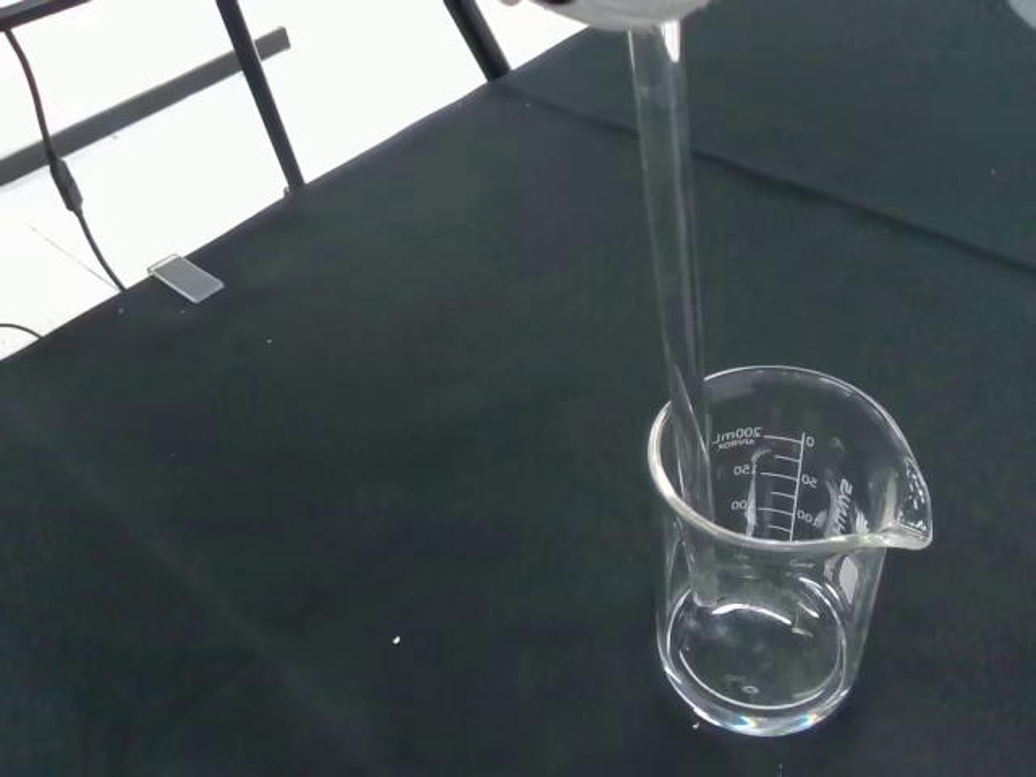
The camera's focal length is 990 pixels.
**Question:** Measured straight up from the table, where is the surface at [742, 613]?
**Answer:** 1.8cm

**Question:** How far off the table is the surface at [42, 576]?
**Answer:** 0.0cm

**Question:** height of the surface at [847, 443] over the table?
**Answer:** 8.3cm

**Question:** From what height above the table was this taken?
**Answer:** 30.1cm

